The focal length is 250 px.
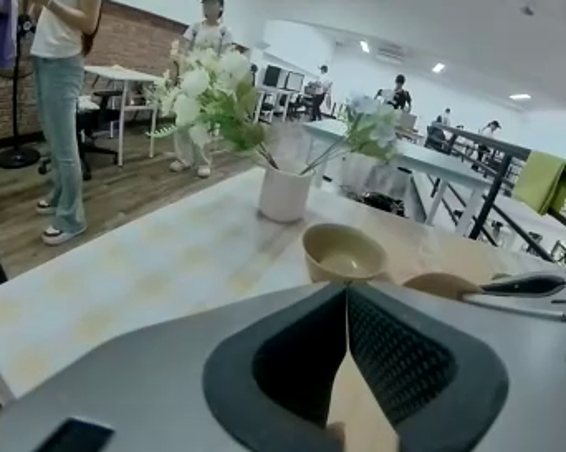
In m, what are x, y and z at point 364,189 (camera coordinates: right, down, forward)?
(0.940, -0.403, 2.765)

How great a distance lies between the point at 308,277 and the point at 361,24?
429.0 centimetres

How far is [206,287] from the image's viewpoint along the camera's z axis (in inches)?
11.27

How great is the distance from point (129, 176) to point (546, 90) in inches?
214.67

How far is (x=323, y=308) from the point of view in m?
0.10

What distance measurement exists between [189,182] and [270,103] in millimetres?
3431

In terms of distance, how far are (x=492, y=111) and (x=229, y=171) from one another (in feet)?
16.09

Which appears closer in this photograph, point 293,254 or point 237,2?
point 293,254

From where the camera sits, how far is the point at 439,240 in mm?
470

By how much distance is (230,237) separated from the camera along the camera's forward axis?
1.216 feet

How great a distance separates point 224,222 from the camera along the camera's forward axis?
1.311 ft

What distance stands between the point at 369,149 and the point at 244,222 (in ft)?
0.79

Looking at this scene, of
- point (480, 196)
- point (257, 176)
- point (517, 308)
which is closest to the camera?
point (517, 308)

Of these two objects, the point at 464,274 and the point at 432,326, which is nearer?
the point at 432,326

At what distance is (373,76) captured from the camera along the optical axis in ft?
14.33

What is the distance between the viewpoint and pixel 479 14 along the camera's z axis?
80.00 inches

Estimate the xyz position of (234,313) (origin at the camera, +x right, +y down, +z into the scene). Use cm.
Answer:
(-1.7, 3.0, 8.8)

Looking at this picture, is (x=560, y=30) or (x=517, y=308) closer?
(x=517, y=308)

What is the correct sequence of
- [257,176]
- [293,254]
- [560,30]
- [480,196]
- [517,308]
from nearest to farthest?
[517,308] → [293,254] → [257,176] → [480,196] → [560,30]

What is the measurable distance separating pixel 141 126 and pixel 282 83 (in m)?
3.01

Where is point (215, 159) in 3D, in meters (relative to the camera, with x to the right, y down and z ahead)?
(-0.739, -0.687, 2.662)

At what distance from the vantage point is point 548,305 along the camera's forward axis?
0.11 m

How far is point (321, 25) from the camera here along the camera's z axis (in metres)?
3.23
